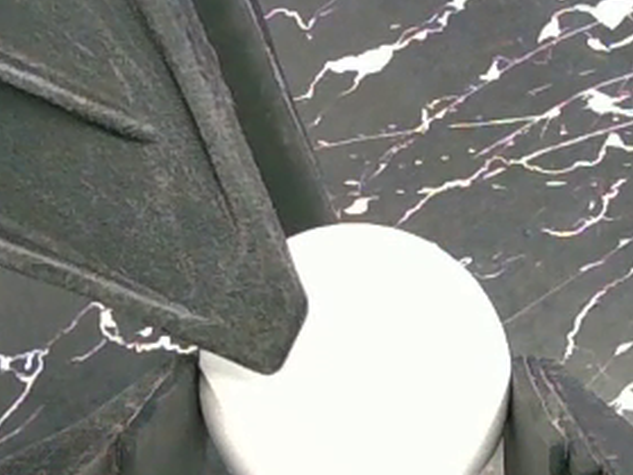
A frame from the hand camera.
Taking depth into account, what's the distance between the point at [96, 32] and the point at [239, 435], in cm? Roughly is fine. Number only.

6

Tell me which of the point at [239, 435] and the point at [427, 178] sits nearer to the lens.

point at [239, 435]

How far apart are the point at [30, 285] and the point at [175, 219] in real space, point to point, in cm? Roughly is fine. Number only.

24

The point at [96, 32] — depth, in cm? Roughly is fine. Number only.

12

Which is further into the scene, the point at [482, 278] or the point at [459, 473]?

point at [482, 278]

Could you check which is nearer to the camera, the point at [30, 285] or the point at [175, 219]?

point at [175, 219]

